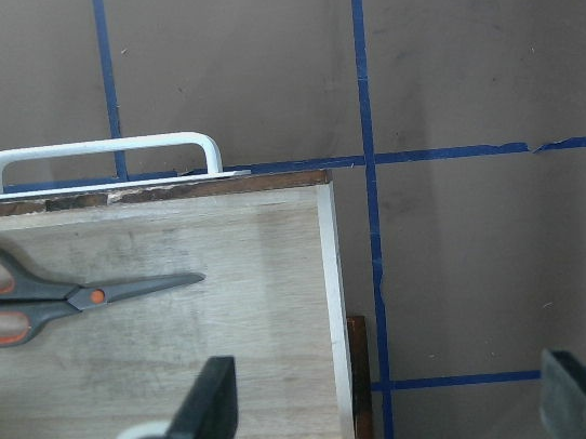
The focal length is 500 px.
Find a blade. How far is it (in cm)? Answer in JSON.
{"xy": [90, 297], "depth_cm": 38.2}
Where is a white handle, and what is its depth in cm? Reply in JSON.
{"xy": [174, 138], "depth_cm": 34.7}
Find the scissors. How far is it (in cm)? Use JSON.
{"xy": [32, 301], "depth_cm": 38.2}
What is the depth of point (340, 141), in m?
0.483
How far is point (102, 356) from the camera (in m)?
0.389
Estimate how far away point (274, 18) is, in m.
0.467
